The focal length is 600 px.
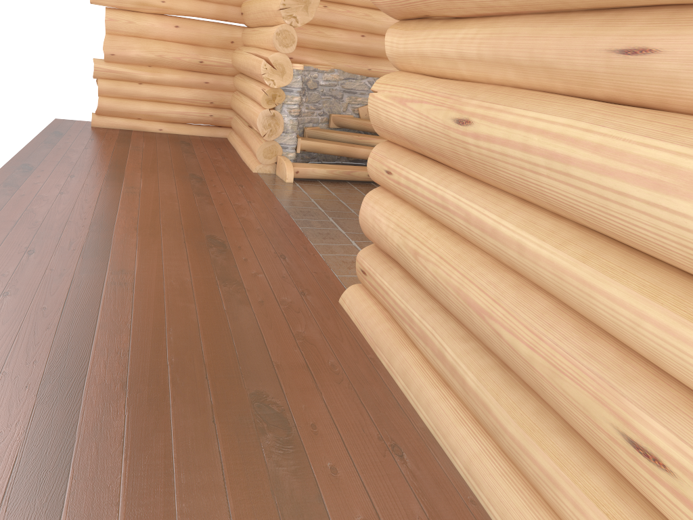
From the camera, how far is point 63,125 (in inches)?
401

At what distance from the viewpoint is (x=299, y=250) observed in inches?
211

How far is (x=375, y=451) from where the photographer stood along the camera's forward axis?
2.73 m

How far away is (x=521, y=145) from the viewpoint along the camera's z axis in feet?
7.69

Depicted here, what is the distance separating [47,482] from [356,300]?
2.28 meters

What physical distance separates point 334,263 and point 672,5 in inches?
138

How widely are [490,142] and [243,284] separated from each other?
2432mm

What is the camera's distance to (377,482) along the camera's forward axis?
8.29 feet

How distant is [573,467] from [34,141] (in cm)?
863

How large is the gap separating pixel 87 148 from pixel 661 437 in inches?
334

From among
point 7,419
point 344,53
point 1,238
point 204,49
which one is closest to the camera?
point 7,419

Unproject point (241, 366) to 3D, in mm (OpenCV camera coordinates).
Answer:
(-574, 586, 3297)

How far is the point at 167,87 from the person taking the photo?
1057cm

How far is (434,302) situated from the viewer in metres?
3.31

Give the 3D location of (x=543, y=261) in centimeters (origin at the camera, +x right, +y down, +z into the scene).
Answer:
(74, 0, 225)

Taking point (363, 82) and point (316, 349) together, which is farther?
point (363, 82)

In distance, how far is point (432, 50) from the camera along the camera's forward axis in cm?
336

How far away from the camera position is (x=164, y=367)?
3.19 meters

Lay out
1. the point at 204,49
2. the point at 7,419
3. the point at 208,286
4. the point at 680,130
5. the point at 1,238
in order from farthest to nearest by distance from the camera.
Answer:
the point at 204,49, the point at 1,238, the point at 208,286, the point at 7,419, the point at 680,130

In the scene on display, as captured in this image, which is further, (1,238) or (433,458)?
(1,238)

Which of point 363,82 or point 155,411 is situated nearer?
point 155,411

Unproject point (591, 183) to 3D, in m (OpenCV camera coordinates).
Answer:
(0.81, -0.25, 1.97)

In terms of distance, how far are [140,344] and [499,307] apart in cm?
203
